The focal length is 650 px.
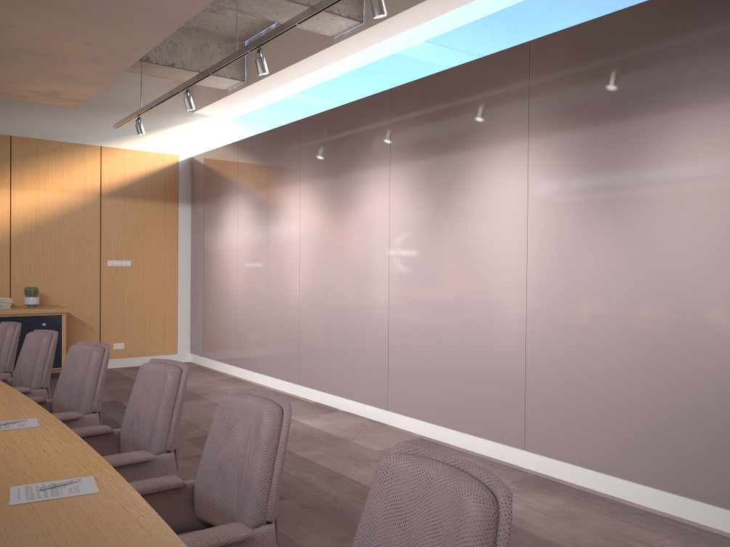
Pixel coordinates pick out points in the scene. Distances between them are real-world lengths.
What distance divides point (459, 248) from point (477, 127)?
94cm

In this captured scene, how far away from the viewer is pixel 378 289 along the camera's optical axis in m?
5.96

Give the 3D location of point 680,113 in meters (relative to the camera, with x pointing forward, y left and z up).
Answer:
(3.71, -1.81, 0.92)

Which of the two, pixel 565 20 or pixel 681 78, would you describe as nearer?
pixel 681 78

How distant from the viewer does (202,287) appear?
30.2 ft

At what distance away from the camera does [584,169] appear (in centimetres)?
422

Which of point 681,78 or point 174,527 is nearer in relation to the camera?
point 174,527

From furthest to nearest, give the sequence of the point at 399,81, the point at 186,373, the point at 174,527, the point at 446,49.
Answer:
1. the point at 399,81
2. the point at 446,49
3. the point at 186,373
4. the point at 174,527

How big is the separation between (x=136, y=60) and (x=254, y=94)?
3.32m

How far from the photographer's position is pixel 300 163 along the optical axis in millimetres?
7059

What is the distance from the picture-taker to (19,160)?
8.19 m

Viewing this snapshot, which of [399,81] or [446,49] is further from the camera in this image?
[399,81]

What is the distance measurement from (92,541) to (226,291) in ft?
23.4

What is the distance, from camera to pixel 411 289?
5582 millimetres

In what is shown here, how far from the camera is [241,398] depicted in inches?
93.4

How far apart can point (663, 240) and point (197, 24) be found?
5978 millimetres

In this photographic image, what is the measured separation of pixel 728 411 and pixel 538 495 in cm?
122

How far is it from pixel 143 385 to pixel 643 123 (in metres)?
3.20

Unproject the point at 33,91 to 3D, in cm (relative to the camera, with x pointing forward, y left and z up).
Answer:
(625, 321, 176)

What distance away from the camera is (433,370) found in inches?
211

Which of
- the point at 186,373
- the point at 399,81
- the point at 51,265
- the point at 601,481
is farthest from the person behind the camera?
the point at 51,265

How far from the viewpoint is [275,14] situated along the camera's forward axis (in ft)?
19.6

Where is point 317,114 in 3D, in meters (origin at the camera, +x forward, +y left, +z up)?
(6.79, 0.50, 1.67)
